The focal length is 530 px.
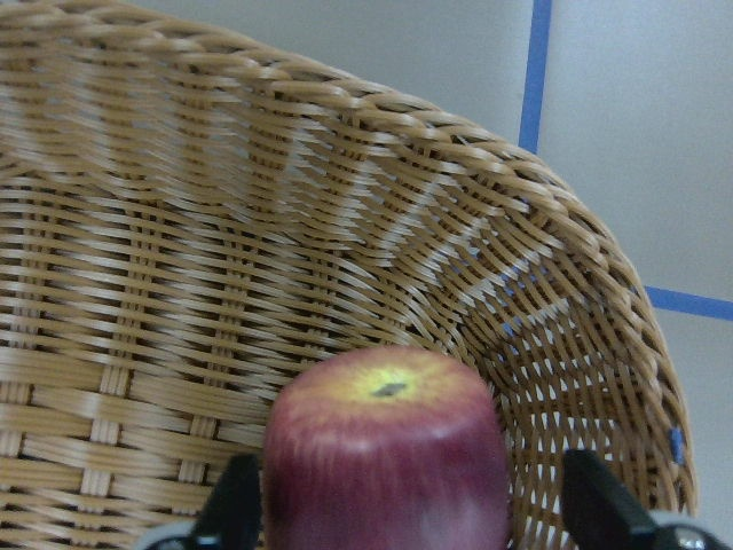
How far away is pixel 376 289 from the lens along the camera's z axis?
0.222 metres

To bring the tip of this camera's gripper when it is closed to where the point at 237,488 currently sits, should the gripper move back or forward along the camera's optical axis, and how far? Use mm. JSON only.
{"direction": "back", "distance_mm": 33}

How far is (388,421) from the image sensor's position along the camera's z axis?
16.5 cm

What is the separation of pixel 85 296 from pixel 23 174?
4.9 centimetres

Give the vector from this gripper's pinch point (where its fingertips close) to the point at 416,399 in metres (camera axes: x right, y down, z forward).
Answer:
(0.003, -0.019, 0.011)

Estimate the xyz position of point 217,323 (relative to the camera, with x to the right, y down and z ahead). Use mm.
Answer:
(-59, 20, 200)

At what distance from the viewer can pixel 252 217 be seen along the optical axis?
206 millimetres

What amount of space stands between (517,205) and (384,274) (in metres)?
0.063

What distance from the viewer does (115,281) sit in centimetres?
19.2

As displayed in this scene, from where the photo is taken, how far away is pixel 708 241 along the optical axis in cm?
27.9

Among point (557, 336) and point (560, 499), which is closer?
point (560, 499)

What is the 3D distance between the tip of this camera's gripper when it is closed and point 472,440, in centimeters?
2.7

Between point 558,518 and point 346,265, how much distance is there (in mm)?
131

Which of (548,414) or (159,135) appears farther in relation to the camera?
(548,414)

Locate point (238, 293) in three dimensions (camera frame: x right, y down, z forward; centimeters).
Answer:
(-5.2, 0.9, 20.4)

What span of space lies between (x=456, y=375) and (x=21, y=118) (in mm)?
167

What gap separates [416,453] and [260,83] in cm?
12.3

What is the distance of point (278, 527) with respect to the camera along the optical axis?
0.166 m

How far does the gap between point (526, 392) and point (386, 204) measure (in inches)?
3.96

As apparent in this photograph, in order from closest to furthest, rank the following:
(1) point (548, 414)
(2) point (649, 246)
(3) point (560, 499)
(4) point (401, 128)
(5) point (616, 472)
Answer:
(3) point (560, 499) < (4) point (401, 128) < (5) point (616, 472) < (1) point (548, 414) < (2) point (649, 246)

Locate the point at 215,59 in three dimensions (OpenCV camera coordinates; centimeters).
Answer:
(-4.6, -6.2, 15.5)

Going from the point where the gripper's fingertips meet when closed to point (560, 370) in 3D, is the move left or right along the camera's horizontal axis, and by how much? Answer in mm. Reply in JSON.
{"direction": "right", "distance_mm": 64}

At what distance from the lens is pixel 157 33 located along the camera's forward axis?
0.151 meters

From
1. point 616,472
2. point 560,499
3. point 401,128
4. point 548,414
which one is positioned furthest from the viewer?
point 548,414

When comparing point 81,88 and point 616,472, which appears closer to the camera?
point 81,88

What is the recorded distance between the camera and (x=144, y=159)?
185mm

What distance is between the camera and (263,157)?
0.184 m
